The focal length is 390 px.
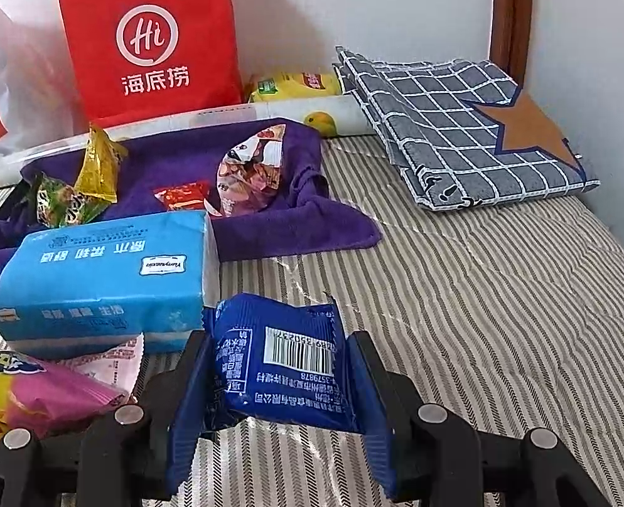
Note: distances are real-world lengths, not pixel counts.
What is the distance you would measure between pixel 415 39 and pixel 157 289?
585mm

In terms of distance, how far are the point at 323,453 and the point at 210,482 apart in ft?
0.20

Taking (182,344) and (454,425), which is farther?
(182,344)

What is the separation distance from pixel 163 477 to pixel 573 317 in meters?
0.29

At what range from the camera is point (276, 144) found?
1.060ft

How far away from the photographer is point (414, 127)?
37.8 cm

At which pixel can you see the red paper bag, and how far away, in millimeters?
(150, 33), 399 millimeters

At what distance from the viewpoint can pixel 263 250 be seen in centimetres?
30.1

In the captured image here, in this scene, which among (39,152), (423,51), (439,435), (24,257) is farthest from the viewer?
(423,51)

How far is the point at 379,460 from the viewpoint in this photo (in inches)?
2.88

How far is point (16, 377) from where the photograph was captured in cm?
14.2

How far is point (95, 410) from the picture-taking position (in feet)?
0.53

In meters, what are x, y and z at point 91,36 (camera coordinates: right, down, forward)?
(-0.279, -0.282, 0.381)

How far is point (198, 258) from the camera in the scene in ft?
0.72

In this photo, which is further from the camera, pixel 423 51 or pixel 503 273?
pixel 423 51

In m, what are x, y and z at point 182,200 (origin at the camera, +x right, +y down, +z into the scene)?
(-0.113, -0.047, 0.325)

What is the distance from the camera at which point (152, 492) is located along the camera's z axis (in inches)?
2.35

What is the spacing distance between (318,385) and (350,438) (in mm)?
112
